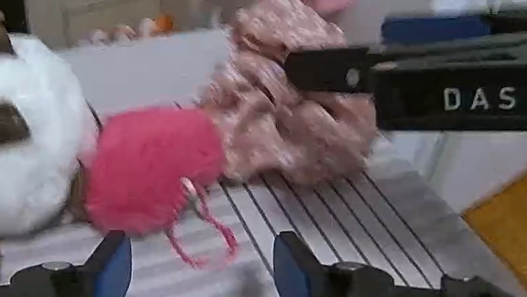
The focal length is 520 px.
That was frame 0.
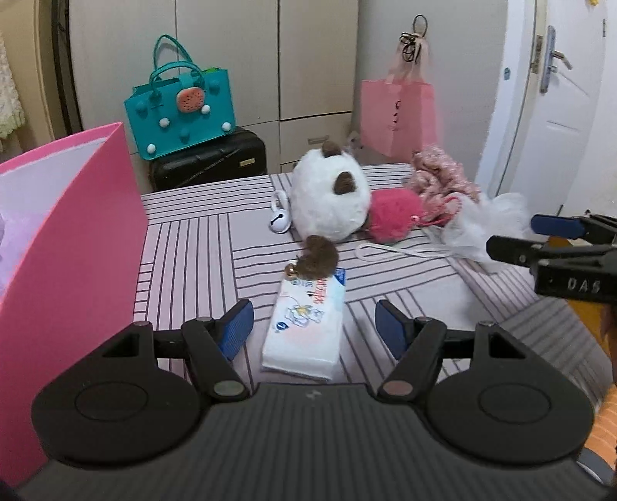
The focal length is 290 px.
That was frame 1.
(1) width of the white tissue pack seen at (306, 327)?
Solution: around 0.042 metres
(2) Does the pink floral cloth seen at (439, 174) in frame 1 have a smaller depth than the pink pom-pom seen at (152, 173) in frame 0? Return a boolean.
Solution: false
